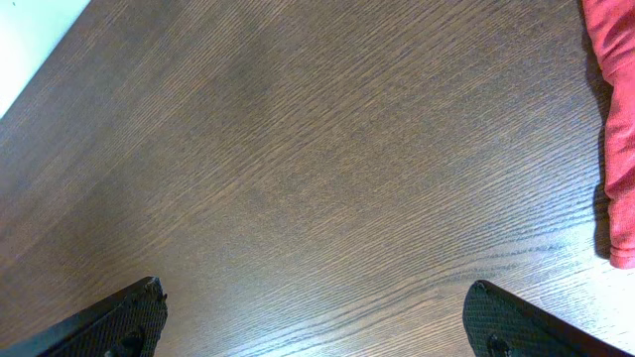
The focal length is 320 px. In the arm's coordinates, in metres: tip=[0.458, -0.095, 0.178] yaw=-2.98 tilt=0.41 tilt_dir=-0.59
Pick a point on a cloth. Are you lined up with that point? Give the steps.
Cloth: pixel (616, 33)
Where the gripper would land: (382, 187)
Gap right in the image ≈ 0.140 m
Gap up in the image ≈ 0.108 m
Image right, in the arm's axes = (cos(yaw), sin(yaw)) = (cos(-2.98), sin(-2.98)) = (-0.987, -0.161)
Image up, in the arm's axes = (-sin(yaw), cos(yaw)) = (0.161, -0.987)
Move = gap right × image right + gap up × image up = 0.140 × (-0.987, -0.161) + 0.108 × (0.161, -0.987) = (-0.121, -0.129) m
Target = tip + move = (0.458, -0.095) + (-0.121, -0.129) = (0.337, -0.224) m
Distance to move = √((-0.121)² + (-0.129)²) = 0.177 m
Lined up (within 0.02 m)? 0.177 ≥ 0.02, so no
